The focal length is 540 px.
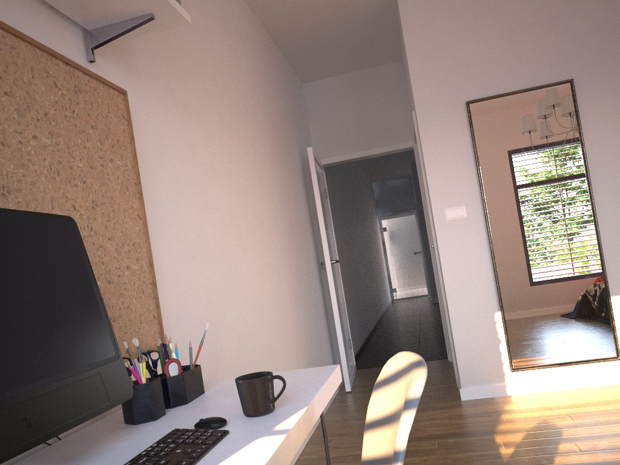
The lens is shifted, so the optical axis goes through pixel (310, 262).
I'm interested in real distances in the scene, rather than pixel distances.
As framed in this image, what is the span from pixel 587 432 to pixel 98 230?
2.57 m

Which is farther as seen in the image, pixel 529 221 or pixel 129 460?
pixel 529 221

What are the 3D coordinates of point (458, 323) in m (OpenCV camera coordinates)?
(1.02, 0.42, 3.69)

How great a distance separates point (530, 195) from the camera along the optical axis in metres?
3.58

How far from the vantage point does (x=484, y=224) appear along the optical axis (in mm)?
3652

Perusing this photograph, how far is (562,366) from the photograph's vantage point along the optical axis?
3.54 metres

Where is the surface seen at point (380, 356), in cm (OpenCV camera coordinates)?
(77, 104, 586)

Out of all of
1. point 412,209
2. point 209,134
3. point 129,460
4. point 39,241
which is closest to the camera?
point 129,460

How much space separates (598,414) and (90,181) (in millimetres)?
2888

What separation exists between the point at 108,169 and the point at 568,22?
10.8 feet

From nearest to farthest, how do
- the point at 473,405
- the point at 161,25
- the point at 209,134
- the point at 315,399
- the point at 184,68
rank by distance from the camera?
the point at 315,399, the point at 161,25, the point at 184,68, the point at 209,134, the point at 473,405

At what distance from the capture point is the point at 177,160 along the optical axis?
2136mm

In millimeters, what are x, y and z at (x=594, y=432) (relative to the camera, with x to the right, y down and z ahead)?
(1449, 870, 2733)

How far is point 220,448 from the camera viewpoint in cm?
94

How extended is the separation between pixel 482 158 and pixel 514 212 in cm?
42

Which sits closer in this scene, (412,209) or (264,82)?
(264,82)

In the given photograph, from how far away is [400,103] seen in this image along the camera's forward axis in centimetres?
519

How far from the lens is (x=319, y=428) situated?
3564 mm

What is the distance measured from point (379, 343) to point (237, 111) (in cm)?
441

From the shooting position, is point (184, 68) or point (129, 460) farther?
point (184, 68)

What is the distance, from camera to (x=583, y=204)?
138 inches

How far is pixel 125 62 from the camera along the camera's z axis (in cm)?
185

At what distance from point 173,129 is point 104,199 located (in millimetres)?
741
